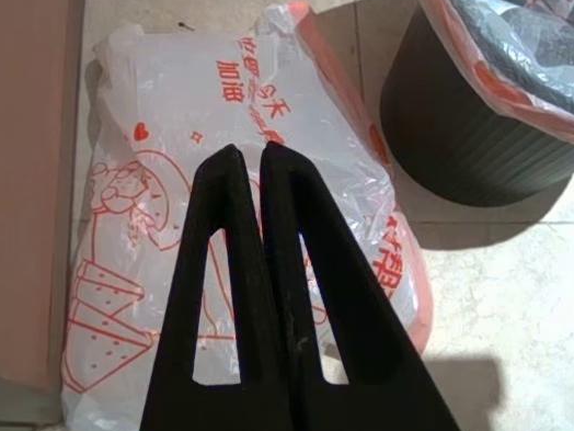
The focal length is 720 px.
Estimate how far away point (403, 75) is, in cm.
66.0
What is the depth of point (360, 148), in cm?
64.6
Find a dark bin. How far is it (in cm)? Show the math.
Position in the image: (483, 160)
Endpoints: (389, 72), (541, 190)
Size in pixels = √((541 − 389)² + (190 − 72)²) = 192 px
Physical size ≈ 17.6 cm
Depth = focal length × physical size ÷ size in pixels = 720 × 17.6 ÷ 192 = 66.0 cm
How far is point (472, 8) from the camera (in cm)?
47.9
